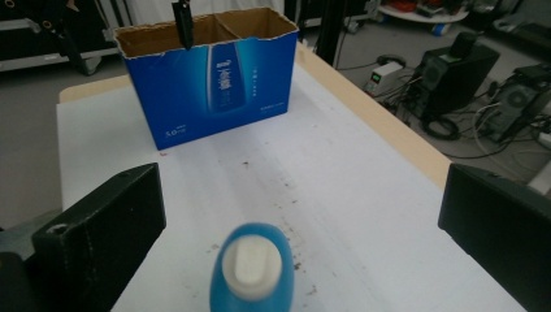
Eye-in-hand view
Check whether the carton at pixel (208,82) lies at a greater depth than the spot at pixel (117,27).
No.
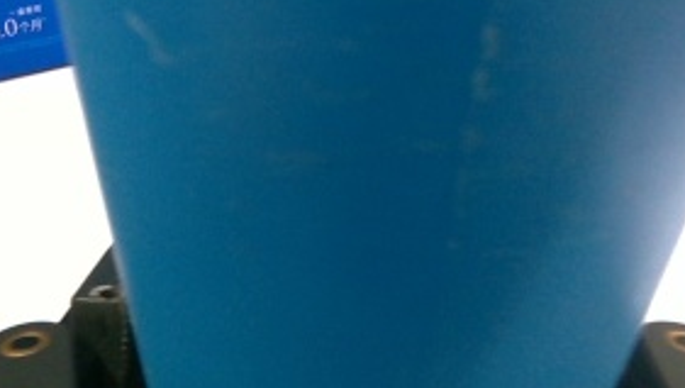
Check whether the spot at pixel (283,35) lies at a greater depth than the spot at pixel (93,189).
No.
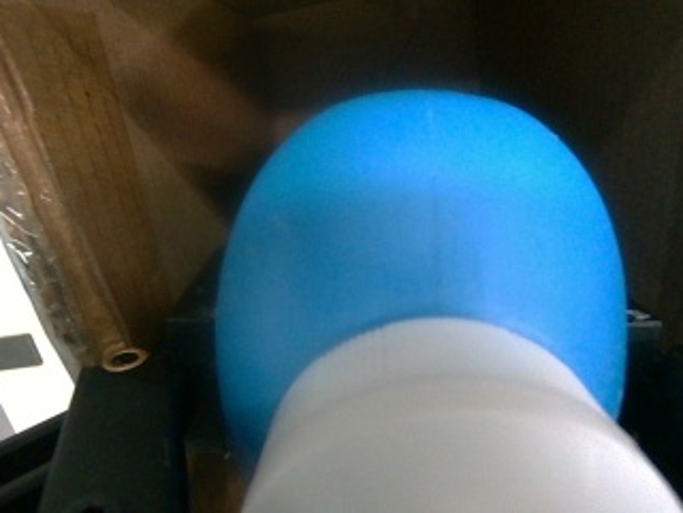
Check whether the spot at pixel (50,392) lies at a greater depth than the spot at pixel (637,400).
Yes.
